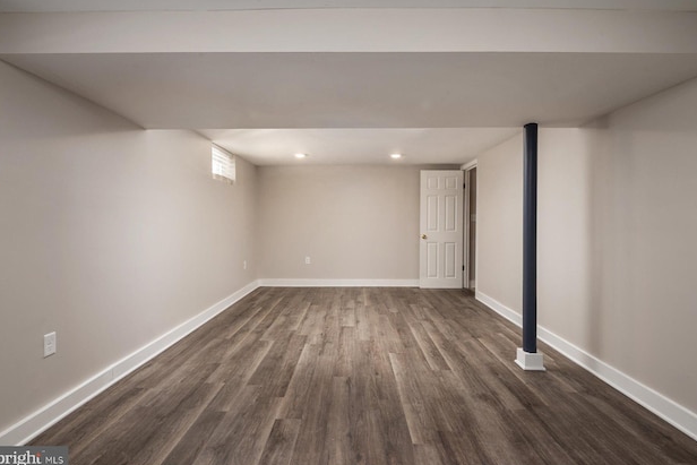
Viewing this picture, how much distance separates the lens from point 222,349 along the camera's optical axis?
318 cm

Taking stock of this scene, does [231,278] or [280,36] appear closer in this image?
[280,36]

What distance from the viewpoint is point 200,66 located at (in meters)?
1.81

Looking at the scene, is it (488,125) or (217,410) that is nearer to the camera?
(217,410)

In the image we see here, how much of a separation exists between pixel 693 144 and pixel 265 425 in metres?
2.88

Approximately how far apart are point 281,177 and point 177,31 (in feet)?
14.8

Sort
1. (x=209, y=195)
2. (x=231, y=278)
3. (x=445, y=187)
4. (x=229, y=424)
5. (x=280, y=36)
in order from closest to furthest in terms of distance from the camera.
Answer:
(x=280, y=36) → (x=229, y=424) → (x=209, y=195) → (x=231, y=278) → (x=445, y=187)

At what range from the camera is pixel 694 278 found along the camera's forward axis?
6.32ft

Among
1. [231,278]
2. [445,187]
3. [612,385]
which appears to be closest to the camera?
[612,385]

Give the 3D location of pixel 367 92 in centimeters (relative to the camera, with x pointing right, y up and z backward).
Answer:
(11, 86, -212)

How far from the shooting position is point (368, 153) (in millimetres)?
5099

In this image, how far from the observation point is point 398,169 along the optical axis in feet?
20.2

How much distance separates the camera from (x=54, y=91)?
203 centimetres

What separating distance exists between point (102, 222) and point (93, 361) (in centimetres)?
94

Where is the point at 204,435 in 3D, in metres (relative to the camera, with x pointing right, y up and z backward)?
(-0.78, -1.10, -1.90)

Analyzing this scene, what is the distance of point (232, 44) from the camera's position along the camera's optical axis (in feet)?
5.54

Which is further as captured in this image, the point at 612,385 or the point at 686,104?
the point at 612,385

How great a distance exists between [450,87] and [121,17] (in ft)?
5.81

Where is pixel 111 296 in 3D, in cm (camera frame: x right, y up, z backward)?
(-172, -47, -254)

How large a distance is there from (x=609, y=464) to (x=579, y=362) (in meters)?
1.33

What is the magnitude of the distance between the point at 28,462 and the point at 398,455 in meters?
1.79

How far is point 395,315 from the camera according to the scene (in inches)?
171

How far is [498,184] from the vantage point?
14.6ft
